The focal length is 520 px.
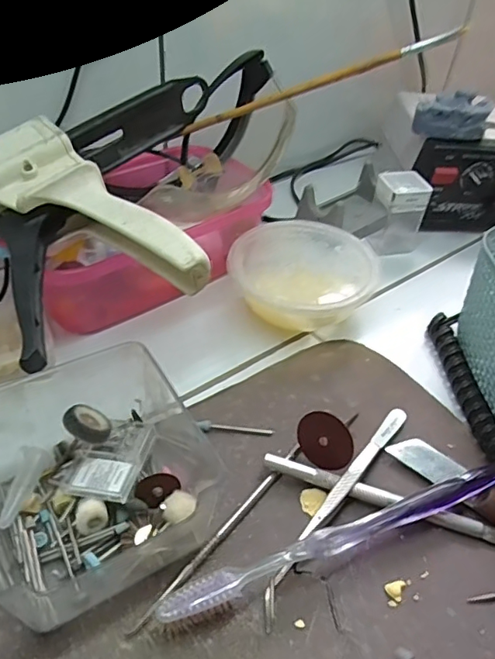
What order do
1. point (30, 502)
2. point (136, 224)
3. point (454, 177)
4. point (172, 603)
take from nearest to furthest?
1. point (172, 603)
2. point (30, 502)
3. point (136, 224)
4. point (454, 177)

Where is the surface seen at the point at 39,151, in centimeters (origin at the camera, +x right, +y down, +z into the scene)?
(-11.8, -10.1, 29.6)

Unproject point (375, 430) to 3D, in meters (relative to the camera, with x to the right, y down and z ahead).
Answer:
(0.075, 0.059, 0.305)

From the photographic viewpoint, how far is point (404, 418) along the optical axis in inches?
12.36

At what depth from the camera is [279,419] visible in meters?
0.313

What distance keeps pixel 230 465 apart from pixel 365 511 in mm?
76

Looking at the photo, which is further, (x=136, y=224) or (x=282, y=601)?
(x=136, y=224)

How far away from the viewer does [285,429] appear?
307 millimetres

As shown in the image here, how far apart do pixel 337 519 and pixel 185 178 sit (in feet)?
0.811

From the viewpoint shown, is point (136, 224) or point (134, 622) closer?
point (134, 622)

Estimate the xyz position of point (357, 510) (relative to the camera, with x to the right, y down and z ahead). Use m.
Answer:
(0.058, 0.096, 0.274)

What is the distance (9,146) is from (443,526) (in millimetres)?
313

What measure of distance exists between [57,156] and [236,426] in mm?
189

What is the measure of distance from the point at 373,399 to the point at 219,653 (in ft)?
0.554

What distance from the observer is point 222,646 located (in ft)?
0.736

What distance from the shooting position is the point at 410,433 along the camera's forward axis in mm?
309

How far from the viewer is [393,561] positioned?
25.6 centimetres

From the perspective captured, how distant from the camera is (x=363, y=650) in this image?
8.89 inches

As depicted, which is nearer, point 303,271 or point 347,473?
point 347,473

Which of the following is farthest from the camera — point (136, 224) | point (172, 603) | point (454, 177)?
point (454, 177)

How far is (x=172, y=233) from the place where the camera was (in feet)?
0.908

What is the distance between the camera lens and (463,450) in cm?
30.5

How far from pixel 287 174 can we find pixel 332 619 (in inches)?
16.14
